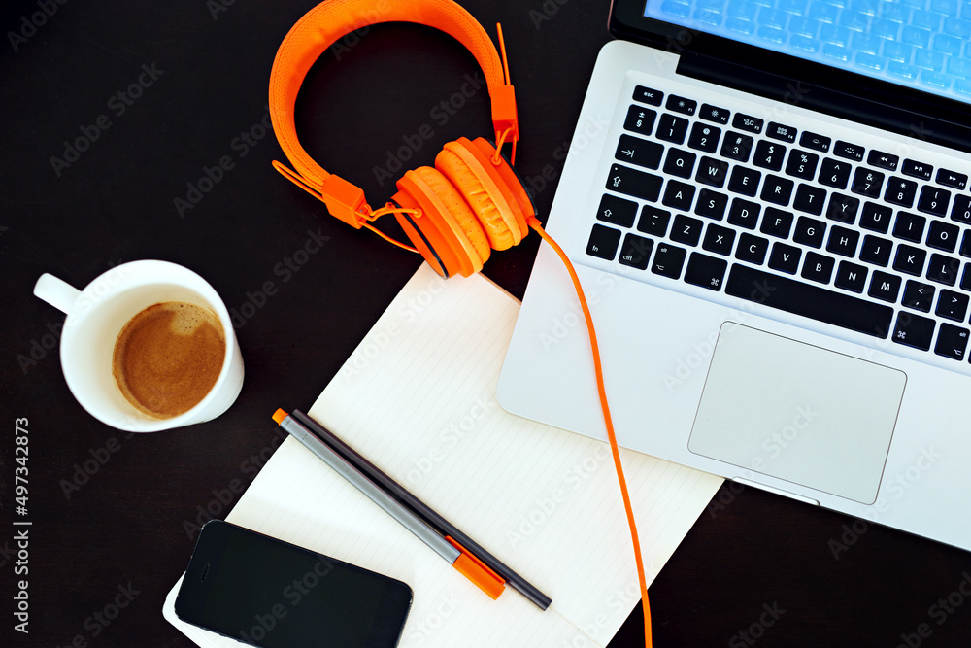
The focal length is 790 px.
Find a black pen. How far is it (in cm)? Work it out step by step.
Position in the image: (422, 509)
Edges: (292, 412), (549, 606)
Span in the image = √((549 - 292)² + (606 - 412)²) = 322 px
True span ≈ 18.0 cm
Depth = focal length · true span / span in the image = 790 · 18.0 / 322 = 44.2 cm
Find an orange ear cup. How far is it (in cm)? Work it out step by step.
Position in the image: (463, 207)
Edges: (426, 258), (499, 157)
Span in the image = √((499 - 426)² + (258 - 157)²) = 125 px
True span ≈ 6.7 cm
Depth = focal length · true span / span in the image = 790 · 6.7 / 125 = 42.3 cm
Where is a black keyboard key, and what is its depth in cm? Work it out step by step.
Position in the image: (809, 300)
Edges: (729, 277), (888, 324)
Span in the image = √((888 - 729)² + (324 - 277)²) = 166 px
True span ≈ 9.1 cm
Depth = focal length · true span / span in the image = 790 · 9.1 / 166 = 43.3 cm
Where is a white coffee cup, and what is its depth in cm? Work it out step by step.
Position in the image: (108, 324)
Edges: (34, 286), (238, 394)
Span in the image = √((238 - 34)² + (394 - 286)²) = 231 px
True span ≈ 11.6 cm
Depth = focal length · true span / span in the image = 790 · 11.6 / 231 = 39.7 cm
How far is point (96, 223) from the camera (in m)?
0.46
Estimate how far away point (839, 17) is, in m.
0.43
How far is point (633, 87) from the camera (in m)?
0.44
